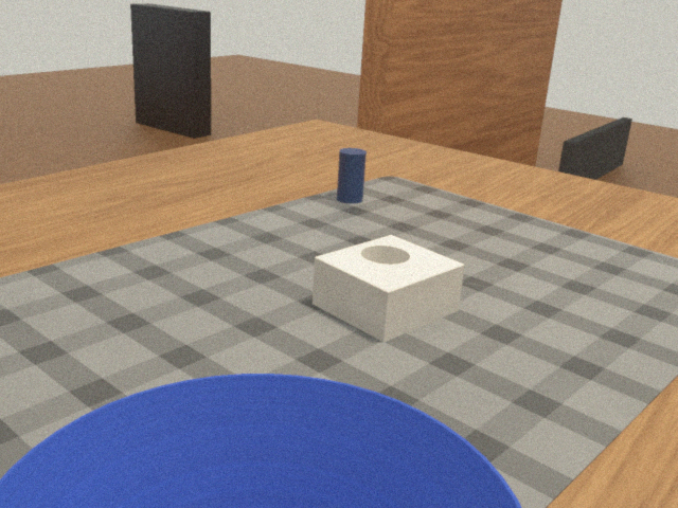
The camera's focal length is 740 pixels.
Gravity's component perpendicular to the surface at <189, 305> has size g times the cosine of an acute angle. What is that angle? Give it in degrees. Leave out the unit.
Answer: 0
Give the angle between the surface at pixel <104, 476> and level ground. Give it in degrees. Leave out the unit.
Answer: 58
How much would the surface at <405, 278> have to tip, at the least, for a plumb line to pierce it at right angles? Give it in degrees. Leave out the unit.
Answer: 1
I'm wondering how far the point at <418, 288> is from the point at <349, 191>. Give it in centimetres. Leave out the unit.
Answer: 23
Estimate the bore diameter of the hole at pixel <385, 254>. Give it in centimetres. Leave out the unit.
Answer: 3
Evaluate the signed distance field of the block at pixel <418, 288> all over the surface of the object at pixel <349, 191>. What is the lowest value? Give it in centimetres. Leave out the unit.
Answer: 16
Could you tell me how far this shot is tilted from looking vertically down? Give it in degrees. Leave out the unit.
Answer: 68
